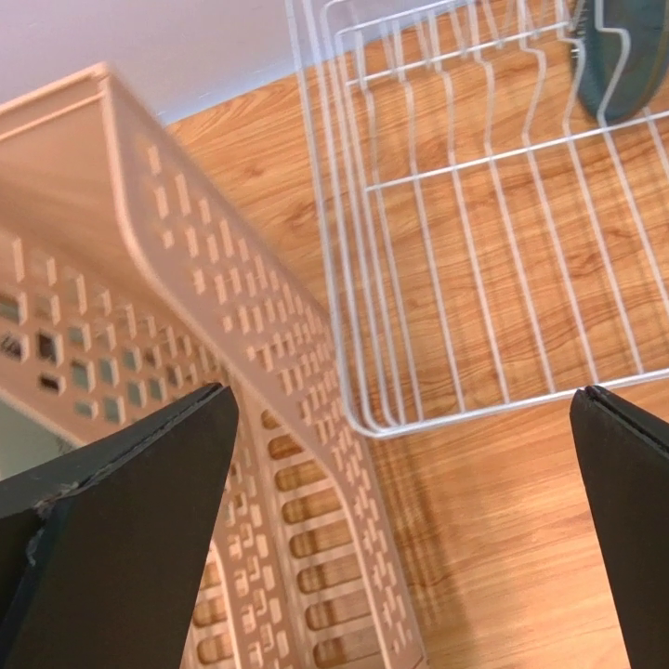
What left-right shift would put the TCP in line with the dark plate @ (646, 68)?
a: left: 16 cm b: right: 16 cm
b

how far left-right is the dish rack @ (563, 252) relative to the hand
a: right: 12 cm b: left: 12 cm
a

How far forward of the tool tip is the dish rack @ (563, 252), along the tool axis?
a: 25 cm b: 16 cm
a

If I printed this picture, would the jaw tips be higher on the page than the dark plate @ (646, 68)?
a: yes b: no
b

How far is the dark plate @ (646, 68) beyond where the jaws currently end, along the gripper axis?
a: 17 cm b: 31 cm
b

